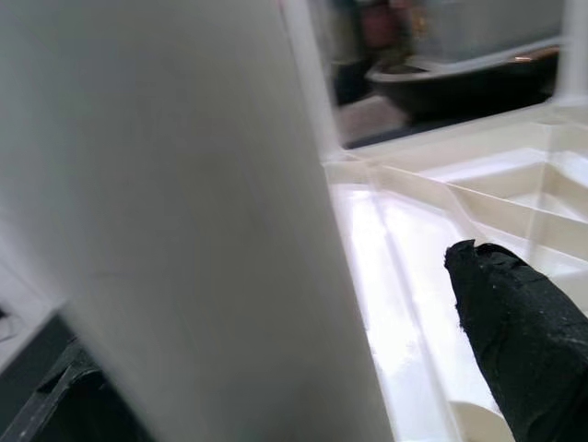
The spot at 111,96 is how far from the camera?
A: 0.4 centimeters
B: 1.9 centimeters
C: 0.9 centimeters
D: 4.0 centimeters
D
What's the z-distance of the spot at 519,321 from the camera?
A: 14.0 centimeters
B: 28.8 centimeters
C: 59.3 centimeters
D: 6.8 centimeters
D
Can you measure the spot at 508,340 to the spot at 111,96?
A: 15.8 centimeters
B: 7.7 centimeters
B
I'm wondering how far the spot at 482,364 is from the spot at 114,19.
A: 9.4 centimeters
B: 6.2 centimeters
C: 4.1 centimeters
A
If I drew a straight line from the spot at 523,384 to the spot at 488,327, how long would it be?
1.2 centimeters
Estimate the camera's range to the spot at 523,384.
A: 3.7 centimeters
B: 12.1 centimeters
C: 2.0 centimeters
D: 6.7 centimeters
D
